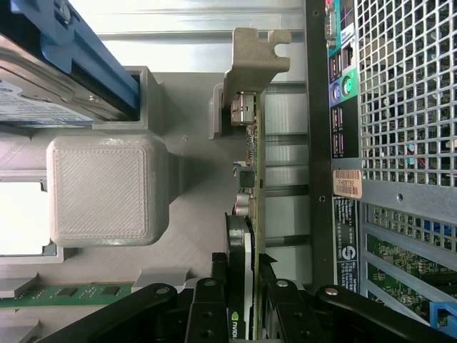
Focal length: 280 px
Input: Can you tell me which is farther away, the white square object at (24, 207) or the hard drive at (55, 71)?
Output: the white square object
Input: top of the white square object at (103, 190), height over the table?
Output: around 14.3cm
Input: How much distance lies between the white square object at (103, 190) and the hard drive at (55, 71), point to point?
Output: around 4.8cm
